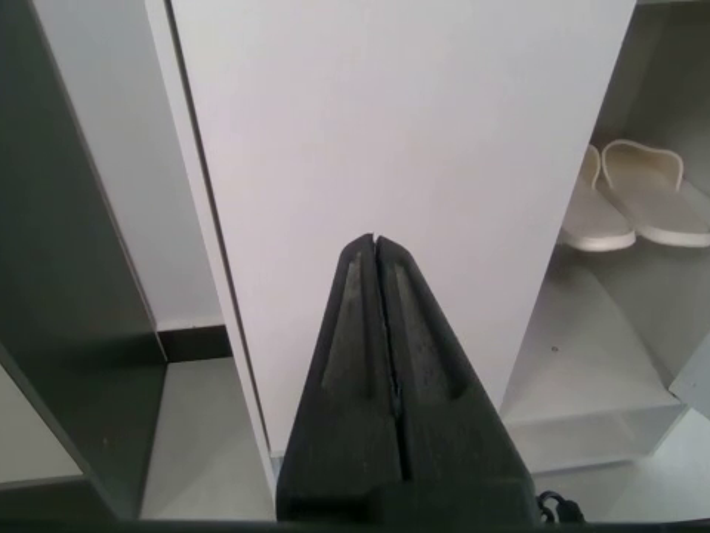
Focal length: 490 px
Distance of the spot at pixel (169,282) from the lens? It's about 657 mm away.
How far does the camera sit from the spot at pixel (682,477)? It's 631 mm away.
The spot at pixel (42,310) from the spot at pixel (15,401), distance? Estimated: 78 mm.
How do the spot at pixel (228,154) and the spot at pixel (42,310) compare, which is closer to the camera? The spot at pixel (228,154) is nearer the lens.
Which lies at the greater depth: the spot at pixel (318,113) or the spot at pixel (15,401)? The spot at pixel (15,401) is deeper.
